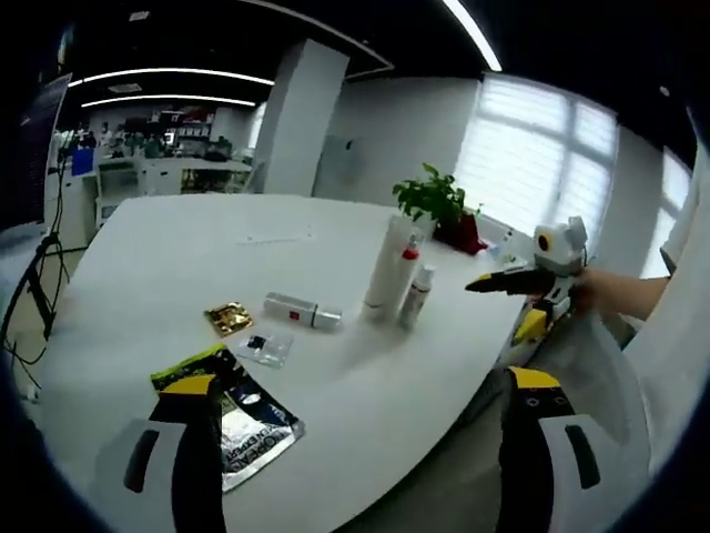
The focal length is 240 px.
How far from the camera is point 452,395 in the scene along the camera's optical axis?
285 mm

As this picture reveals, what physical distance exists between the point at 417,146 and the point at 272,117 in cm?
192.5

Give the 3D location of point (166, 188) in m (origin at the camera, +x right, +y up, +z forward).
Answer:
(-1.790, 0.727, 1.543)

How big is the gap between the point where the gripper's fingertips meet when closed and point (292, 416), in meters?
0.156

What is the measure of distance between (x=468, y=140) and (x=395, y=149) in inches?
39.73

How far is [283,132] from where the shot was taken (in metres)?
2.493

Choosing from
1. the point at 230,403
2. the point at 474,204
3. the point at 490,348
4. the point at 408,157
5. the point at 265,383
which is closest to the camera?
the point at 230,403

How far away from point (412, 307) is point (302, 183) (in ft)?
10.104

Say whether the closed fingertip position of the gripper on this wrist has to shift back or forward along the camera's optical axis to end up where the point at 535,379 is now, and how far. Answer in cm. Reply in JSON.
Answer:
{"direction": "back", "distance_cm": 4.9}

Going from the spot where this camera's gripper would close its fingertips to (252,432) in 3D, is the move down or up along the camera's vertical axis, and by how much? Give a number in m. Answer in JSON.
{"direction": "down", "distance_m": 0.115}

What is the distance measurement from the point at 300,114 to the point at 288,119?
0.164 metres

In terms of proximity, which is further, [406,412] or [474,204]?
[474,204]

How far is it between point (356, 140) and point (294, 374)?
3655mm

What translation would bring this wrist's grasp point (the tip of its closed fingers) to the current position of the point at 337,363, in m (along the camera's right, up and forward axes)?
(-0.028, -0.082, 0.179)

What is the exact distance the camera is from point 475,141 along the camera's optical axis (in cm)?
219.1

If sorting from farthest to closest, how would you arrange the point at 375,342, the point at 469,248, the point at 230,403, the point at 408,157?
the point at 408,157, the point at 469,248, the point at 375,342, the point at 230,403

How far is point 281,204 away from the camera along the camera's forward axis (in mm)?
1005

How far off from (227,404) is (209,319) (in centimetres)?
15.1

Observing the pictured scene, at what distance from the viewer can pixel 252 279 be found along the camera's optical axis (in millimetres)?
426

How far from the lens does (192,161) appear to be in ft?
6.751

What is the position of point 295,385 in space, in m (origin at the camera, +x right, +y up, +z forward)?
(-0.077, -0.143, 0.250)

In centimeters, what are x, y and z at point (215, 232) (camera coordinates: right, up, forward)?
(-40.3, 9.5, 56.5)

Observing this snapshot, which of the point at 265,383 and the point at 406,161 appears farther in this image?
the point at 406,161

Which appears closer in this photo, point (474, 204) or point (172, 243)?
point (172, 243)

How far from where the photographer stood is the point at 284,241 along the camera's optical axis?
2.087 feet

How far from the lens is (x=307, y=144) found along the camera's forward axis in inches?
110.66

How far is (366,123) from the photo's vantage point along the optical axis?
310.9 centimetres
